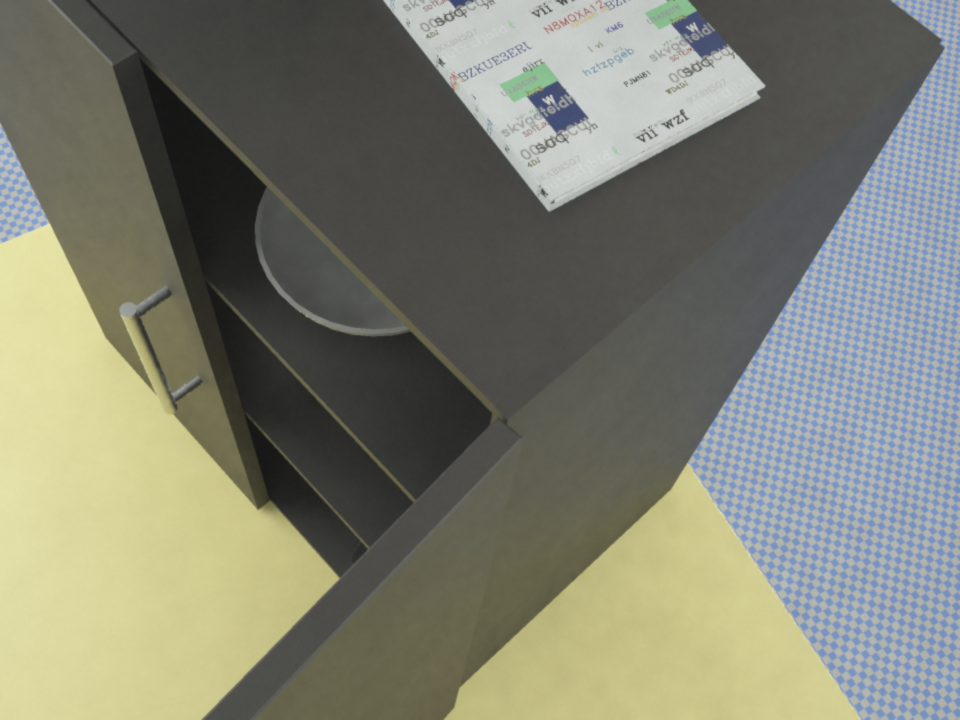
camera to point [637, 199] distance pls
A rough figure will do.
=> Approximately 21 inches
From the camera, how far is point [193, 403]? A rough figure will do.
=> Approximately 40 inches
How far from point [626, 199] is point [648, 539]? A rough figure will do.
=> Approximately 26 inches
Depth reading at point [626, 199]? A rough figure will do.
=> Approximately 21 inches
